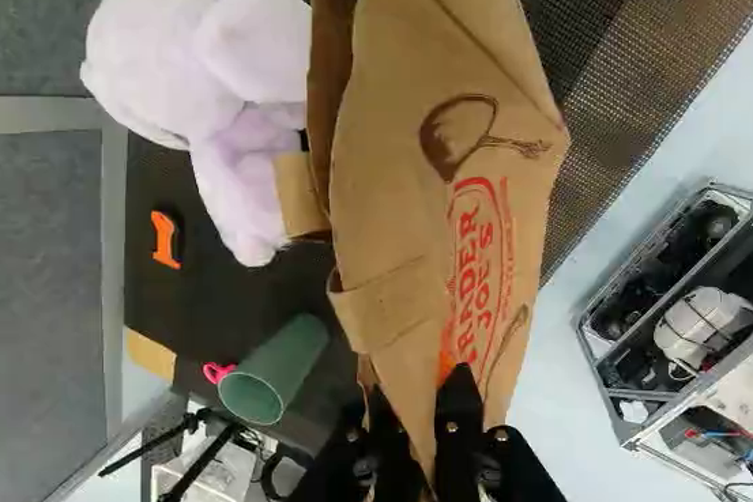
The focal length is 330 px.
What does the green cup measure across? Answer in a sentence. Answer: The real width of the green cup is roughly 8.4 cm.
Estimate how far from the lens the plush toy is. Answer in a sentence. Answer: The plush toy is at a depth of 25.1 cm.
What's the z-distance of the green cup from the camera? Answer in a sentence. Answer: Relative to the camera, the green cup sits at a depth of 44.2 cm.
